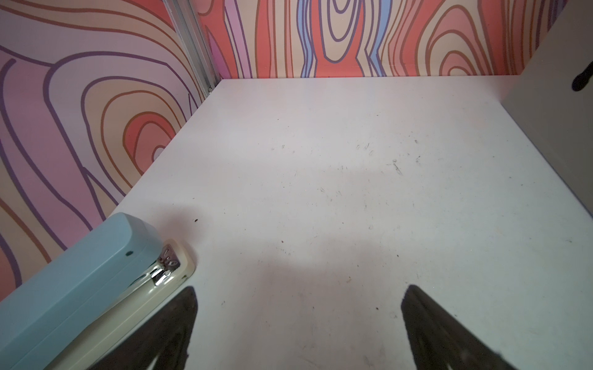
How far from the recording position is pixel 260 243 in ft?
0.624

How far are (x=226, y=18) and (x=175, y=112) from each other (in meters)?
0.189

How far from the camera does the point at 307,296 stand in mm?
159

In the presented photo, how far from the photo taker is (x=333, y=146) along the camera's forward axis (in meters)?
0.263

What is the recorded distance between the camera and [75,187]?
0.253 meters

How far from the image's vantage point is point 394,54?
37.1cm

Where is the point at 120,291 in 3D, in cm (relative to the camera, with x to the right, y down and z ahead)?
(-11.8, 6.8, 13.7)

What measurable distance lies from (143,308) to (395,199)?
0.230 m

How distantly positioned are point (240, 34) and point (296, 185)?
13.10 inches

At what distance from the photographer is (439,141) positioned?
24.9 cm

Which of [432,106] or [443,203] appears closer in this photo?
[443,203]

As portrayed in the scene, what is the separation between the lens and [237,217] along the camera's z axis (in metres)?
0.210

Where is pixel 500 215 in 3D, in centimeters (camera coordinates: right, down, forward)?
(17.8, 2.8, 18.3)

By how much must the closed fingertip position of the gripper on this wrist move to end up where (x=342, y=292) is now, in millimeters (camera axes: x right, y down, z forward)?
(34, 28, 64)

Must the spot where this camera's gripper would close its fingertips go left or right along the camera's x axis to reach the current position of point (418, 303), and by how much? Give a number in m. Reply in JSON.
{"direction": "right", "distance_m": 0.049}

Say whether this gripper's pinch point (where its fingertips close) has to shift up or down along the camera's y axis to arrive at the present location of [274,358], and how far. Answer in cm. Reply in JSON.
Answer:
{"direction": "down", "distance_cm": 5.9}

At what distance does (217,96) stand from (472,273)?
414mm

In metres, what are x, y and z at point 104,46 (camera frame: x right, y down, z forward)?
(-0.253, -0.165, 0.270)

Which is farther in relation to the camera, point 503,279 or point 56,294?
point 503,279

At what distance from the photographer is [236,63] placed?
43.6cm

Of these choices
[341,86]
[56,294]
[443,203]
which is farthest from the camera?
[341,86]

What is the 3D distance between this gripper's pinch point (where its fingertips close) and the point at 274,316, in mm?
74

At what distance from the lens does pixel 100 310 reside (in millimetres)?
133

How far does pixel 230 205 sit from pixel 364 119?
20.8 cm

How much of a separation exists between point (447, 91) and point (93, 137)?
0.497 m

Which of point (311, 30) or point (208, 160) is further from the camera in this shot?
point (311, 30)

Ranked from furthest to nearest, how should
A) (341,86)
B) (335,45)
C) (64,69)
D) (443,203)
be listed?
(335,45) → (341,86) → (64,69) → (443,203)
